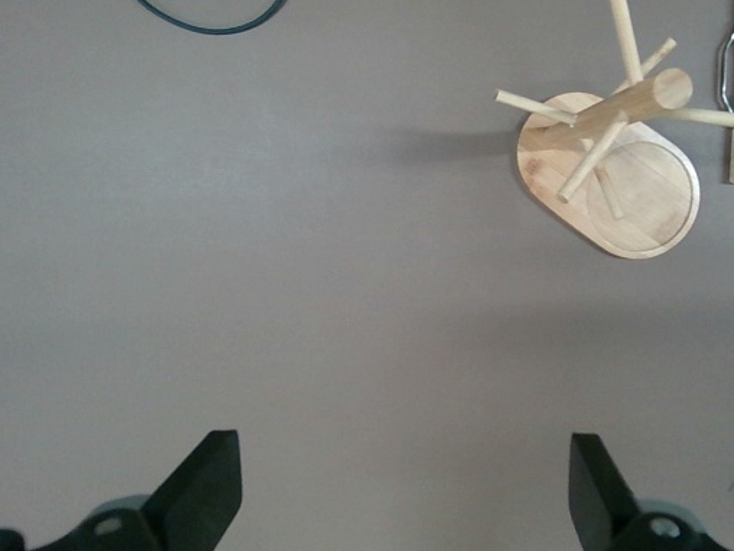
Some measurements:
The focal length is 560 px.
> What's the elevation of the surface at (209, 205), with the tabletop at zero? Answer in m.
0.000
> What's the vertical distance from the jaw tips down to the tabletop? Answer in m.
0.460
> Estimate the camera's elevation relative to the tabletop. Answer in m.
0.618
